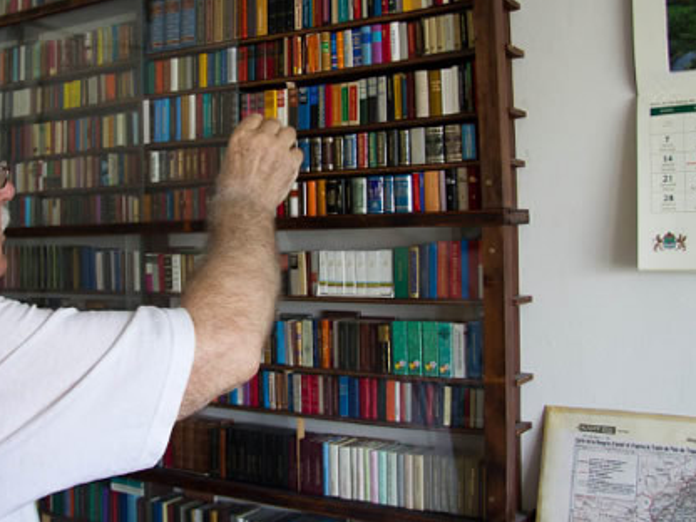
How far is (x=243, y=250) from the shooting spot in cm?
110

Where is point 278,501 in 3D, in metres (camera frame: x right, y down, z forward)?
(-0.20, 0.69, 2.23)

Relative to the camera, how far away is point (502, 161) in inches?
77.1

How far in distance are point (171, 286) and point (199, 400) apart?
1.50 meters

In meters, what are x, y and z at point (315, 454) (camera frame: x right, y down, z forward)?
(-0.10, 0.55, 2.22)

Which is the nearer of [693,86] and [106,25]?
[693,86]

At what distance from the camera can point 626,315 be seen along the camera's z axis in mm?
2045

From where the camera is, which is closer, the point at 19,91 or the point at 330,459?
the point at 330,459

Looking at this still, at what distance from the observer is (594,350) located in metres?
2.08

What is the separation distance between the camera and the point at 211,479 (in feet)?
7.74

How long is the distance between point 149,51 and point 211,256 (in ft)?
5.09

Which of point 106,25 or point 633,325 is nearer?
point 633,325

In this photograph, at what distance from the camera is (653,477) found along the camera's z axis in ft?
6.41

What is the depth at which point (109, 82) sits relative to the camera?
250 centimetres

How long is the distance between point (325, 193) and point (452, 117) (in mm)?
417

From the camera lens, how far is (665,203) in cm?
196

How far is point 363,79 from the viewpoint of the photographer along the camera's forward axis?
7.08ft

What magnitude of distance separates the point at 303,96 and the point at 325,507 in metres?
1.17

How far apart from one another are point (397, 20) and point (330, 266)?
71cm

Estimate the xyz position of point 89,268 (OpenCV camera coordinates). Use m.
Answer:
(-0.90, 0.03, 2.58)

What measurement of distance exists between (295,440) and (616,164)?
1.16 metres
